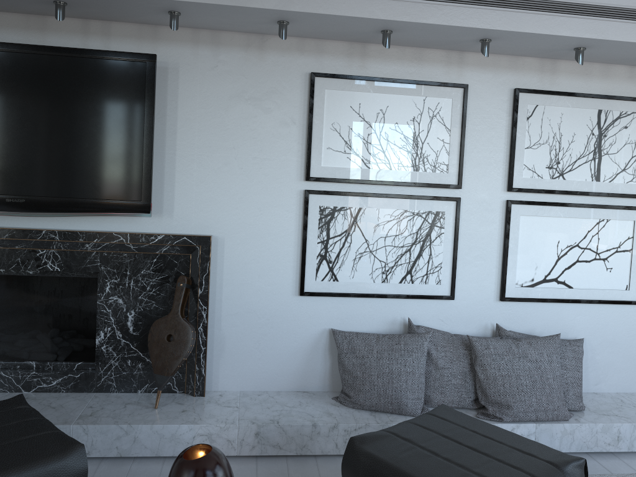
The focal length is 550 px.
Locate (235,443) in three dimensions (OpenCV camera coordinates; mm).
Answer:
(-351, 963, 2332)

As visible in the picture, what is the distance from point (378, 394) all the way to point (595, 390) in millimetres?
1290

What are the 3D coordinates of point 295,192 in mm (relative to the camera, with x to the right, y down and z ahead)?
(-108, -118, 2688)

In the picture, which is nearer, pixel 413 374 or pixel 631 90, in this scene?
pixel 413 374

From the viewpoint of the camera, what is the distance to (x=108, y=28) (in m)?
2.54

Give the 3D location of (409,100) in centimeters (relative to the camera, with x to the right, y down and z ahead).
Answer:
(45, -57, 272)

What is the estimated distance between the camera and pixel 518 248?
9.28 ft

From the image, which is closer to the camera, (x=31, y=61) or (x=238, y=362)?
(x=31, y=61)

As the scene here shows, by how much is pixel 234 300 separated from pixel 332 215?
24.9 inches

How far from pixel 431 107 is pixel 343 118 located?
1.47 ft

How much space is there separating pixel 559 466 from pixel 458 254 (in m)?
1.28

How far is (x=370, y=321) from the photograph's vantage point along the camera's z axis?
2774 millimetres

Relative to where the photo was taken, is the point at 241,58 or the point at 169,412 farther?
the point at 241,58

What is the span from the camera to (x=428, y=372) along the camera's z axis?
2.64m

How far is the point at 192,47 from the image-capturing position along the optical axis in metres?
2.59

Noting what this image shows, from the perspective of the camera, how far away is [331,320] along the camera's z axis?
9.01 ft

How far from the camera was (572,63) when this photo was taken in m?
2.83

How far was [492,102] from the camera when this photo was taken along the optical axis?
2.79 m

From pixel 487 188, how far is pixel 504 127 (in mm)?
321

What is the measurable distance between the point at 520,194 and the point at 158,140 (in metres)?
1.83

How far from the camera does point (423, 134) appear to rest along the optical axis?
2.73 m
